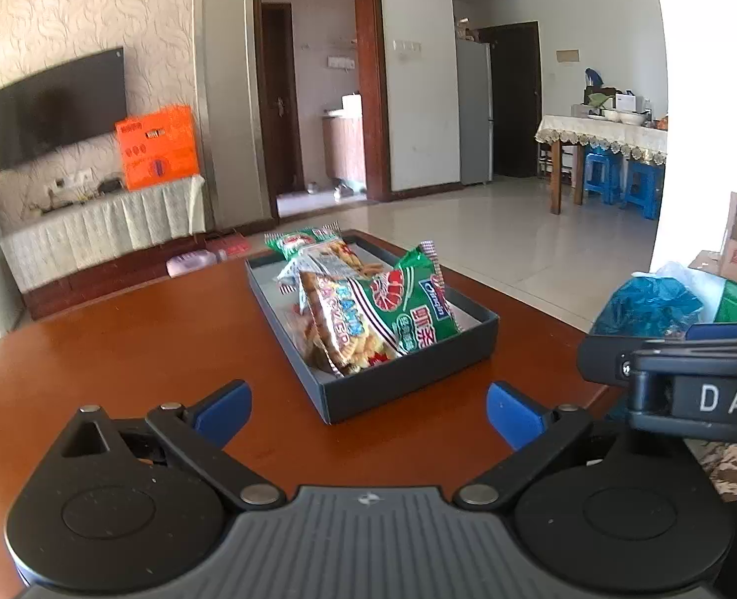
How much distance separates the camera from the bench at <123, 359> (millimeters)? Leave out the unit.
349

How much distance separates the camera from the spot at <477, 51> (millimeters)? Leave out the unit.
2881

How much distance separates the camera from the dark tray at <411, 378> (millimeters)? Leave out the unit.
272

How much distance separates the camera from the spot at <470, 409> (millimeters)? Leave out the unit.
260

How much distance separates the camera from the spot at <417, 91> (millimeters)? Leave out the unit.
2720

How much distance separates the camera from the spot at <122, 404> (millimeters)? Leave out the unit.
283

